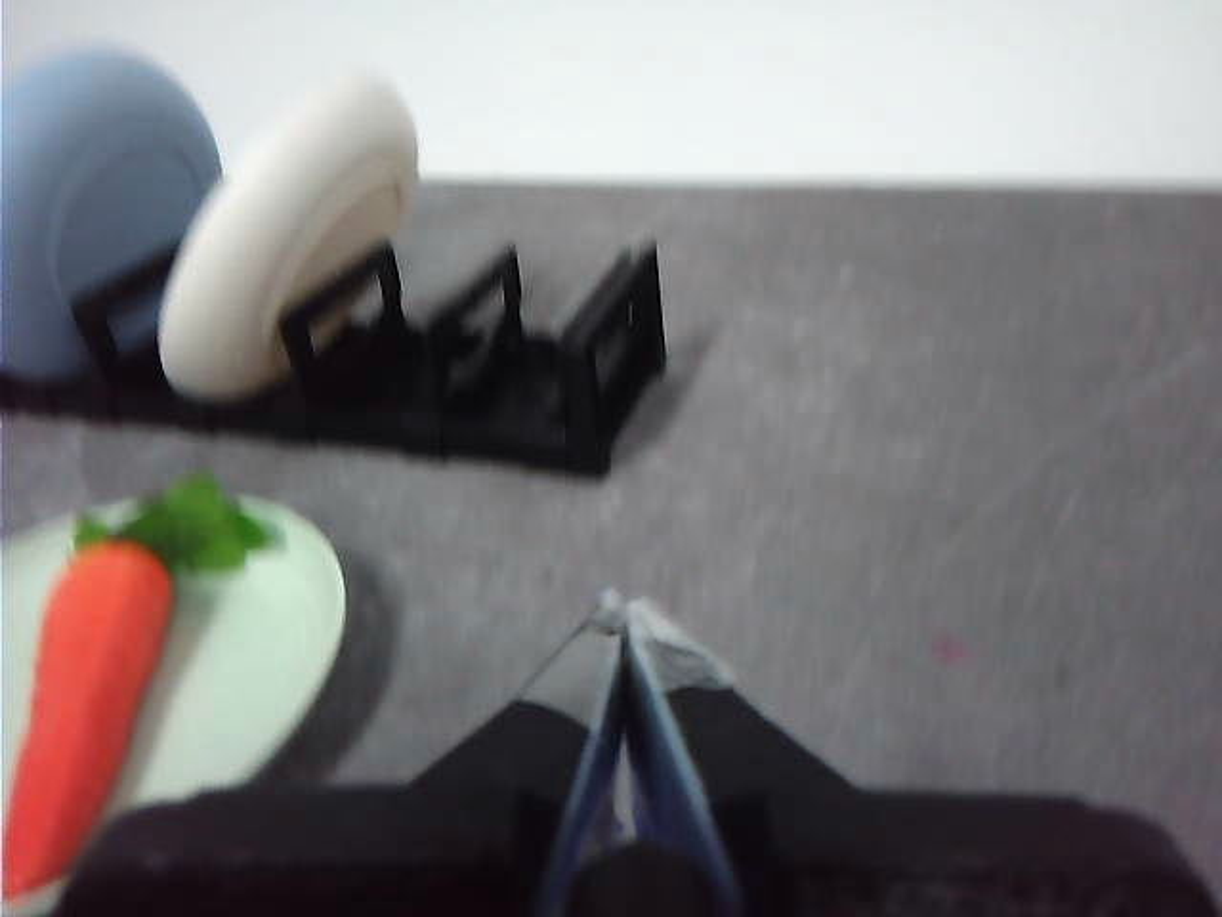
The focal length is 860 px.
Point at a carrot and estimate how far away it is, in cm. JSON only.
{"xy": [111, 597], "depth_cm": 32.3}
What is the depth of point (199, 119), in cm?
49.3
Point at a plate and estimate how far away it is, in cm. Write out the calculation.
Position in the image: (319, 191)
Edges: (172, 383), (394, 94)
Size in the image = √((394 − 172)² + (383 − 94)²) = 364 px
True size ≈ 17.9 cm
Depth = focal length × true size / size in the image = 860 × 17.9 / 364 = 42.3 cm
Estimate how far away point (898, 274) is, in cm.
57.2
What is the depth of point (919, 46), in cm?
65.8
